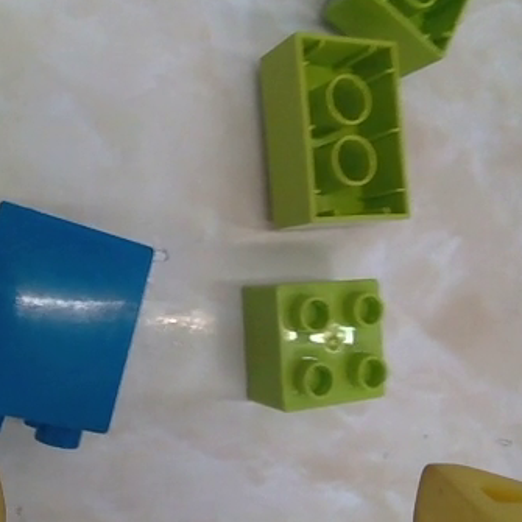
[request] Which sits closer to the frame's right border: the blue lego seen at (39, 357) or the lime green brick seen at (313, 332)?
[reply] the lime green brick
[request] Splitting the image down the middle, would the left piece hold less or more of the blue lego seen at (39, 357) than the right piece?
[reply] more
